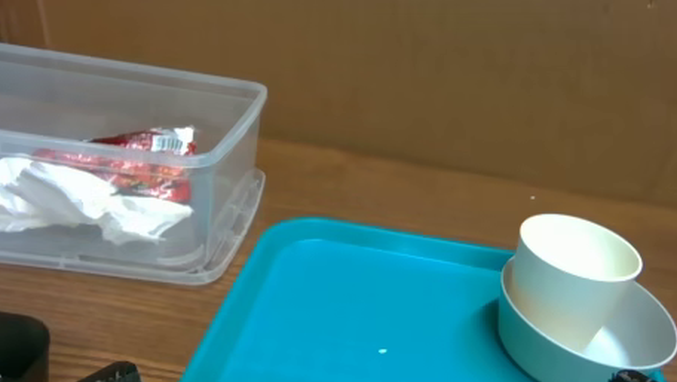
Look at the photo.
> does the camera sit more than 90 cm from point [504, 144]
no
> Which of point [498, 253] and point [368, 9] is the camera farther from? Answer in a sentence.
As for point [498, 253] and point [368, 9], the farther away is point [368, 9].
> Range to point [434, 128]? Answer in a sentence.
Point [434, 128] lies at roughly 59.3 cm from the camera.
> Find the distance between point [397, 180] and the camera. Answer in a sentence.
The camera is separated from point [397, 180] by 56.6 cm.
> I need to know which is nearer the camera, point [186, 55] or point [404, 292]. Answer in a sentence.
Looking at point [186, 55] and point [404, 292], what sits nearer the lens is point [404, 292].
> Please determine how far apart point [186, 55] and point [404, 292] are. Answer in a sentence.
Measured in 3D, the distance from point [186, 55] to point [404, 292] is 40.7 cm.
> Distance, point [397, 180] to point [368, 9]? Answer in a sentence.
Point [397, 180] and point [368, 9] sit about 19.3 cm from each other.
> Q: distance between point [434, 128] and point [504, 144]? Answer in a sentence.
The Euclidean distance from point [434, 128] to point [504, 144] measures 8.9 cm.
